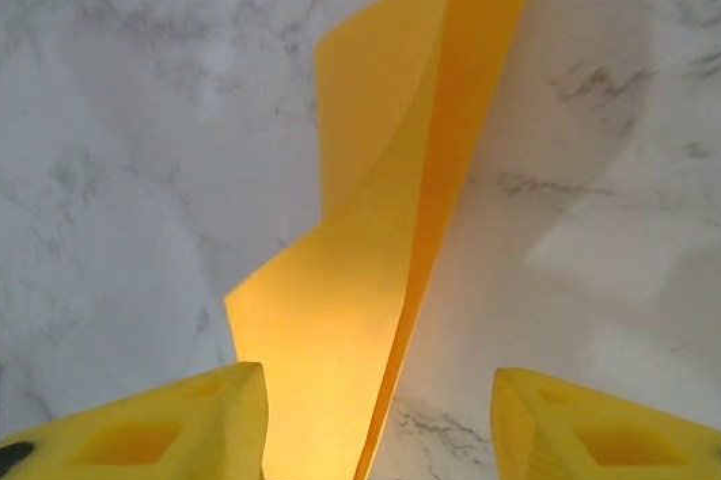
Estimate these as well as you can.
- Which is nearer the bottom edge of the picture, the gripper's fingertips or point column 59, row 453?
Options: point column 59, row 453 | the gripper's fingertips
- point column 59, row 453
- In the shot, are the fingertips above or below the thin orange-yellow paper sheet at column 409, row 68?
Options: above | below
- below
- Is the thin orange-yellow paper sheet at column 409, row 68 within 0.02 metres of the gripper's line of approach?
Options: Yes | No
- No
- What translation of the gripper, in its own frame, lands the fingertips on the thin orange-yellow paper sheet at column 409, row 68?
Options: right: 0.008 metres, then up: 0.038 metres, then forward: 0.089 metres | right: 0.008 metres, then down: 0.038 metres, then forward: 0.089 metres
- right: 0.008 metres, then up: 0.038 metres, then forward: 0.089 metres
